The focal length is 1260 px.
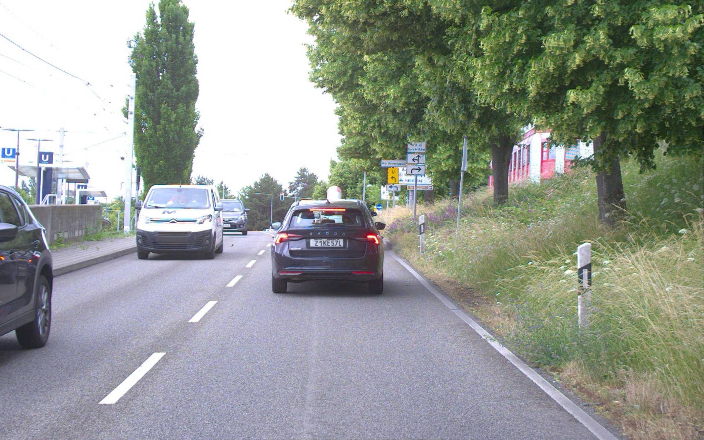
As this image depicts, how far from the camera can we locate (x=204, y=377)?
10.7 m

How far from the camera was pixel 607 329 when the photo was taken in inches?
449

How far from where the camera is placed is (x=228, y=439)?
8003 millimetres

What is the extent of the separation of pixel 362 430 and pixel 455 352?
14.5ft

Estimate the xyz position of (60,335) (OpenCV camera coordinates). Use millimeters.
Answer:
(-3015, 1246, 13106)

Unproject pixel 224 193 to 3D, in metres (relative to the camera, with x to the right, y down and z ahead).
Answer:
(-3.21, -0.55, 32.33)

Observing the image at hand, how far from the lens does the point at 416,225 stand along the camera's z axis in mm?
37446

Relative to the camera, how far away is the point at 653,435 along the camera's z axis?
7.97 m

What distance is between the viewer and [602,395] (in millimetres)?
9648

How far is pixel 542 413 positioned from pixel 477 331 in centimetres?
559

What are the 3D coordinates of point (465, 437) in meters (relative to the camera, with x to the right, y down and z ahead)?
(0.75, 1.44, 8.21)

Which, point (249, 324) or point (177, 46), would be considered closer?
point (249, 324)

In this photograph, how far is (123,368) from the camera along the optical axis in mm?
11248

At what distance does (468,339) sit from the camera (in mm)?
13758

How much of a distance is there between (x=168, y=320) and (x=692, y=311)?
7.30 m

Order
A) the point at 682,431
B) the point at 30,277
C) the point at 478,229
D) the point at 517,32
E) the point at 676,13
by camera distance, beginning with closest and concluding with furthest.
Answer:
the point at 682,431, the point at 30,277, the point at 676,13, the point at 517,32, the point at 478,229

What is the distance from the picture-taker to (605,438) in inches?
319

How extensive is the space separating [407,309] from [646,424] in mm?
9094

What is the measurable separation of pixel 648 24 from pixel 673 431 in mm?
7846

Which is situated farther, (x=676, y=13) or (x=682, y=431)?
(x=676, y=13)

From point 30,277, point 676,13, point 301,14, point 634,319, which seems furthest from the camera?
point 301,14

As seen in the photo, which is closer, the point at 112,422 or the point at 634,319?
the point at 112,422

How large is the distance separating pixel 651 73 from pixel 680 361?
6.70 metres
